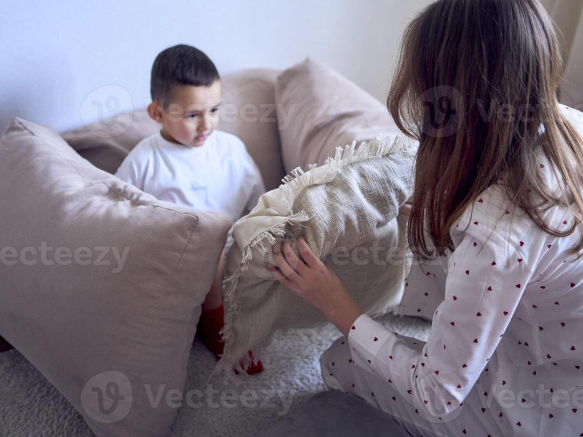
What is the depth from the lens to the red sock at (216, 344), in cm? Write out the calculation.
Opposite edges: (203, 307), (251, 375)
True size parallel to the image plane ~ 18.9 cm
Apparent size = sqrt((251 - 203)**2 + (375 - 307)**2) = 83 px
Focal length ~ 650 px
Depth = focal length * true size / apparent size = 650 * 18.9 / 83 = 148.0 cm
